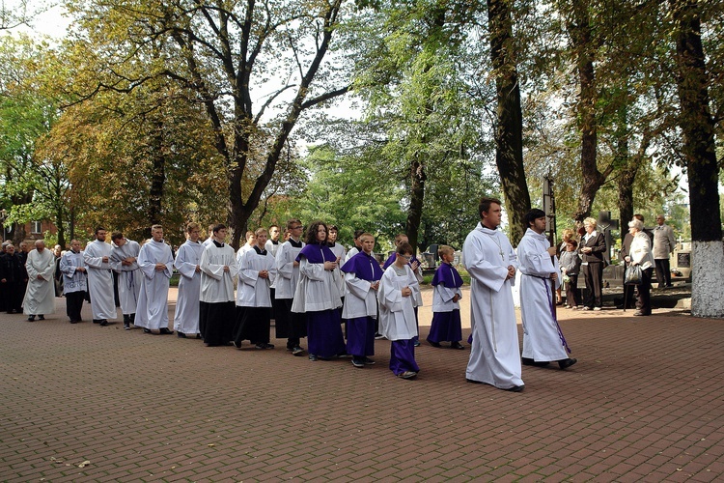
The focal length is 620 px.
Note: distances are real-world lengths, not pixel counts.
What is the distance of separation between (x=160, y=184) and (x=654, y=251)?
19.7 metres

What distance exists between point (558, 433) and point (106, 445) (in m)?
3.78

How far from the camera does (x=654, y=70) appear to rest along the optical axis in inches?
463

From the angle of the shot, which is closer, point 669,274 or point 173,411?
point 173,411

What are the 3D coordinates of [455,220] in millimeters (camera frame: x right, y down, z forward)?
(6828, -1521, 45406)

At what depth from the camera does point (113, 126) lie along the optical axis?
20.2 m

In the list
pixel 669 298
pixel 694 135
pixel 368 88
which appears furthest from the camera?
pixel 368 88

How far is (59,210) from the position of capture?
38.4 metres

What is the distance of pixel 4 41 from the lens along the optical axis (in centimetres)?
3494

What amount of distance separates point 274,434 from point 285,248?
523cm

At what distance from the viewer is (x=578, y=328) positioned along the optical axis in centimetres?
1184

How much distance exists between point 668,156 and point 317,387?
917 centimetres

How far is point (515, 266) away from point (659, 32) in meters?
5.56

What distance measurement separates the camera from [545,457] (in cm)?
464

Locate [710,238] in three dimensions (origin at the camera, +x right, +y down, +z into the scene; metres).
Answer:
(7.20, -0.07, 12.77)

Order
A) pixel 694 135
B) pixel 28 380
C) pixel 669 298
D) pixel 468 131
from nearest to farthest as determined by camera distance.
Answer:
pixel 28 380 → pixel 694 135 → pixel 669 298 → pixel 468 131

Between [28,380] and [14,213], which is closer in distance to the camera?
[28,380]

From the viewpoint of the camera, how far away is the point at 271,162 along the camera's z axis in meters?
22.8

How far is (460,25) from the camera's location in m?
15.4

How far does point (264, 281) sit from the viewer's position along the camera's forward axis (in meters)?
10.6

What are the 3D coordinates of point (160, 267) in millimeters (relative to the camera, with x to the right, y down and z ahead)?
(-4206, 535, 12945)

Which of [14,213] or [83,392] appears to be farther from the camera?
[14,213]

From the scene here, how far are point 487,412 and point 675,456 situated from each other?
1.77 meters
